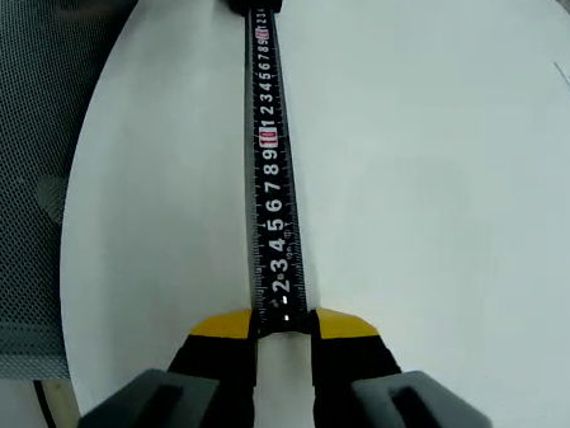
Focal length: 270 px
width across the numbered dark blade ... 23 mm
